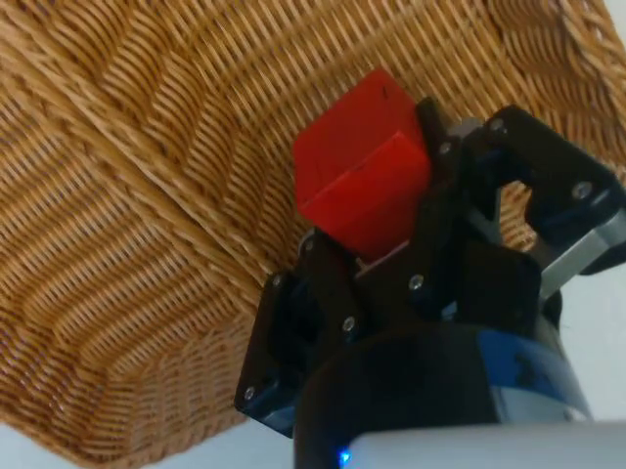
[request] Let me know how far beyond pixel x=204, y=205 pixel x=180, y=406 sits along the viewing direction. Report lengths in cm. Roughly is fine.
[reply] The gap is 12 cm.
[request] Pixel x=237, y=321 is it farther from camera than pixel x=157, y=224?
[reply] Yes.
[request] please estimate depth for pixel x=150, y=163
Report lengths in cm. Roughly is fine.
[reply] Maybe 27 cm.
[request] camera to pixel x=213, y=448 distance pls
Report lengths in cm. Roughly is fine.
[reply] Around 50 cm.
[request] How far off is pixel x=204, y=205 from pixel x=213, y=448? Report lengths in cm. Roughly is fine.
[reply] 29 cm
